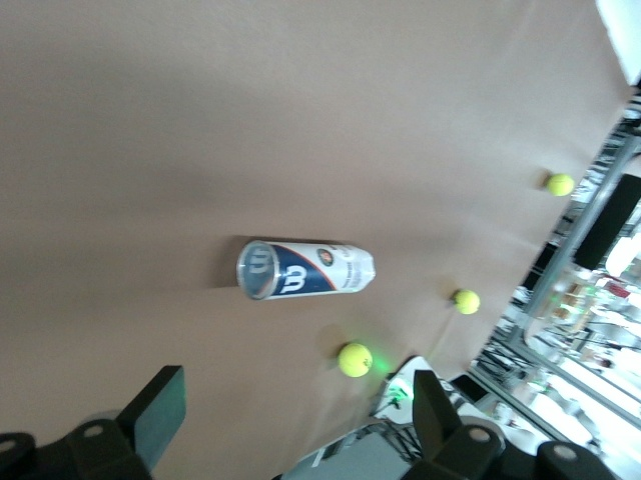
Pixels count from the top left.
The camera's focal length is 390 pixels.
fingertip-to-can at (272, 269) distance (centimetres) ... 32.3
